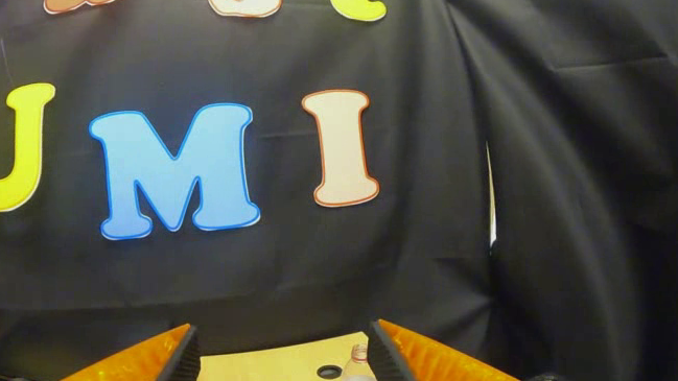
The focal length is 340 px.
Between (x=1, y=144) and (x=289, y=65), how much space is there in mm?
702

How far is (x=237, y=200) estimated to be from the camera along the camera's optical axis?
26.70 inches

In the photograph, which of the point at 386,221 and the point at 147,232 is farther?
the point at 386,221

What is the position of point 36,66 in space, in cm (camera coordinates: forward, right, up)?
(45.7, -64.9, 32.3)

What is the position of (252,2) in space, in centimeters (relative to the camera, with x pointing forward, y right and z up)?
(68.2, -19.0, 52.8)

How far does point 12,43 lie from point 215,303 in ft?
2.85

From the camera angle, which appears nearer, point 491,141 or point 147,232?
point 147,232

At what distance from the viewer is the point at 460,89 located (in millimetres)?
828

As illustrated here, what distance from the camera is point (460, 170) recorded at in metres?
0.83

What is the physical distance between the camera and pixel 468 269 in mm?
831

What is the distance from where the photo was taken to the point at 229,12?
25.97 inches

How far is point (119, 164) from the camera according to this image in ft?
1.88

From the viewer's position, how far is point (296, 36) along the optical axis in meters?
0.73

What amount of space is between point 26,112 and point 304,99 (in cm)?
64.0

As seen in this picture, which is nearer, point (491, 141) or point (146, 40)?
point (146, 40)

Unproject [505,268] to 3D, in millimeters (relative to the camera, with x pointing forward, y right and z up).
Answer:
(768, 438, -223)

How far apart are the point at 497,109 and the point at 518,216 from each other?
29.7 cm

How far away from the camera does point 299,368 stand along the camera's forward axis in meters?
0.61

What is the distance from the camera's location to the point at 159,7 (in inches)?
23.16

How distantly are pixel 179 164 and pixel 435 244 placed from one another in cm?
65.5

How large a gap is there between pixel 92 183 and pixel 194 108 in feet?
0.94
